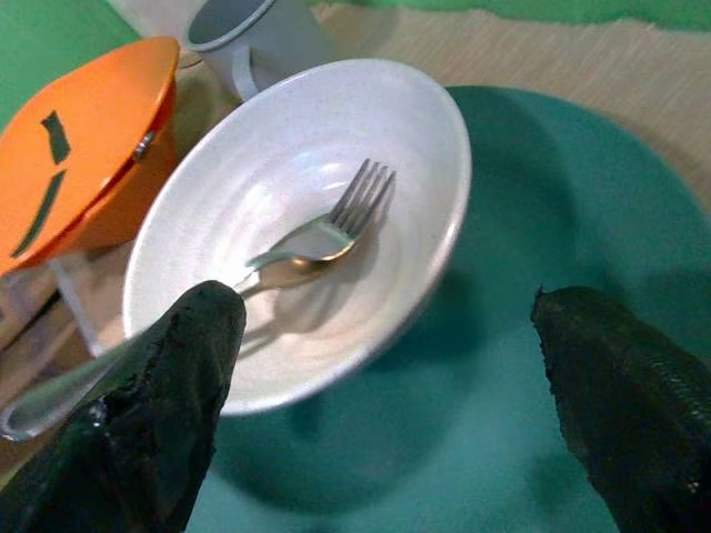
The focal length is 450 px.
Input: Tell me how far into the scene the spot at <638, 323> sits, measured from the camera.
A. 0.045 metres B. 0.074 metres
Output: B. 0.074 metres
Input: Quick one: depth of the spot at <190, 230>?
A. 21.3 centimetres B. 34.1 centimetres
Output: A. 21.3 centimetres
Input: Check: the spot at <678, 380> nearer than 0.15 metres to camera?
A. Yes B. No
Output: A. Yes
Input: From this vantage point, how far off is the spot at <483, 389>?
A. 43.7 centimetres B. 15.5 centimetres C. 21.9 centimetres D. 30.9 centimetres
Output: B. 15.5 centimetres
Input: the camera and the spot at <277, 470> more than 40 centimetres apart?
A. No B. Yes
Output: A. No
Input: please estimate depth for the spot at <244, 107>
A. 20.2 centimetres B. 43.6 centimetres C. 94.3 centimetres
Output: A. 20.2 centimetres
